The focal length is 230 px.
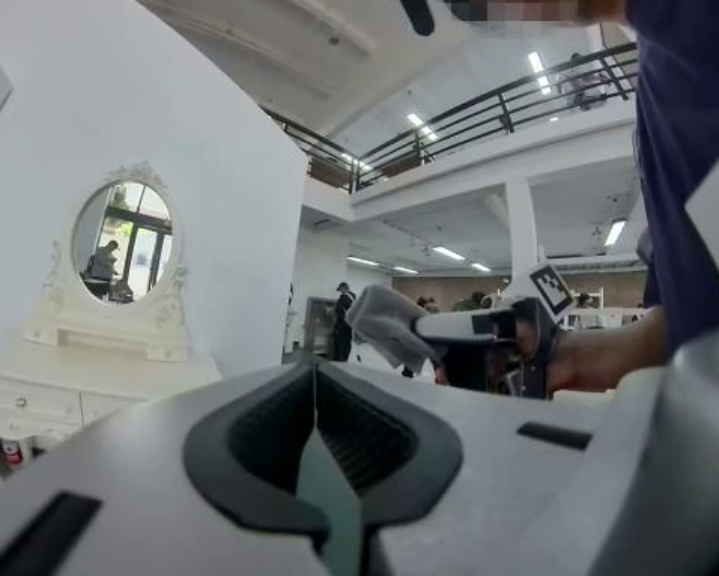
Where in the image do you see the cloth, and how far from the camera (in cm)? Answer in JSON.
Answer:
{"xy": [393, 322], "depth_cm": 22.9}

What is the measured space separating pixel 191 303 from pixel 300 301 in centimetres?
370.5

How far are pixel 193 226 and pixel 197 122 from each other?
22.78 inches

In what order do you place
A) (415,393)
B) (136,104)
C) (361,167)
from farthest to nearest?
(361,167)
(136,104)
(415,393)

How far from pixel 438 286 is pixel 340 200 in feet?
12.314

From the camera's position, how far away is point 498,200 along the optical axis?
111.15 inches

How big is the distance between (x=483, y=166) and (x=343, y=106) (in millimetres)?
3722

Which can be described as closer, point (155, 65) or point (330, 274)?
point (155, 65)

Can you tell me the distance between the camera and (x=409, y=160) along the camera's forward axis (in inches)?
123.31

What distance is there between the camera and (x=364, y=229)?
14.903 feet

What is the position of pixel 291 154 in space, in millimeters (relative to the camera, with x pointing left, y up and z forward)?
(414, 847, 1230)

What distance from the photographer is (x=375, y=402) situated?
82 millimetres

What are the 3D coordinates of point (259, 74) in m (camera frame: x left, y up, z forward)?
(2.088, 4.835, 3.432)

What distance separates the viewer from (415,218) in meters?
3.978

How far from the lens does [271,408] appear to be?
0.081m

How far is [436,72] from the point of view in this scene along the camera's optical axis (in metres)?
3.005

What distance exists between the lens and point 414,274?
6.193 m

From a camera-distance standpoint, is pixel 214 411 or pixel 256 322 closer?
pixel 214 411
